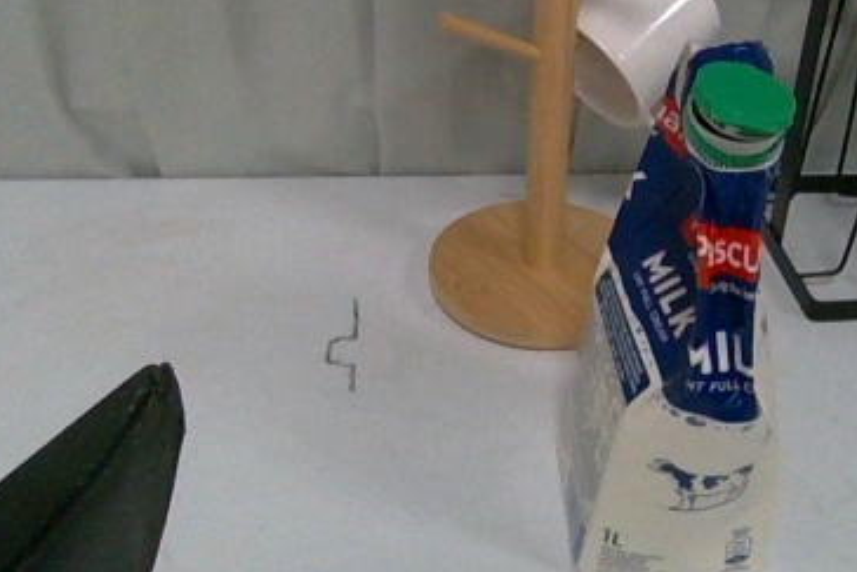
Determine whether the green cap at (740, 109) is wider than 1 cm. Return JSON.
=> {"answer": true}
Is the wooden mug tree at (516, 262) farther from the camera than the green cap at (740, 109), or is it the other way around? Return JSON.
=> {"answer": "wooden mug tree"}
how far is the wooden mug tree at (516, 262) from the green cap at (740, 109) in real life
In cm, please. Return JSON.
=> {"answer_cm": 26.2}
